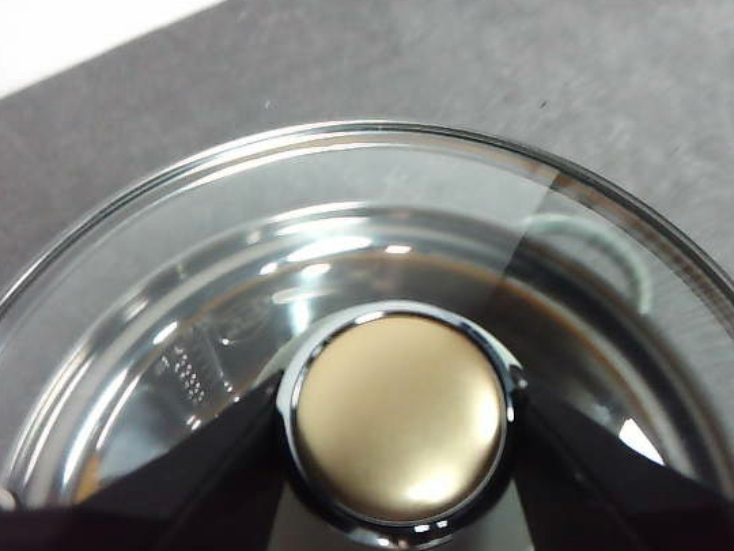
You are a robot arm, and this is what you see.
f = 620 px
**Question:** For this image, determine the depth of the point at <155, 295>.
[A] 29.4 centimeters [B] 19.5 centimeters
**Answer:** [B]

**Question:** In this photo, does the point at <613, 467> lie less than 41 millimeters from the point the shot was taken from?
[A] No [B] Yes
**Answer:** [A]

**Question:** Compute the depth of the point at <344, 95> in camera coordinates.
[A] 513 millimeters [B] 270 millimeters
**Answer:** [A]

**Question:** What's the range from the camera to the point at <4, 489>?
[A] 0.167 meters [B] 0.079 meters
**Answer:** [A]

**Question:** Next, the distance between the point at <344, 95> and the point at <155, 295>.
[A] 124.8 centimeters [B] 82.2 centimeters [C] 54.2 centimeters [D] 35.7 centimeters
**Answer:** [D]

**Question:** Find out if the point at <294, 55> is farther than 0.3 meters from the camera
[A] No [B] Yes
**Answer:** [B]

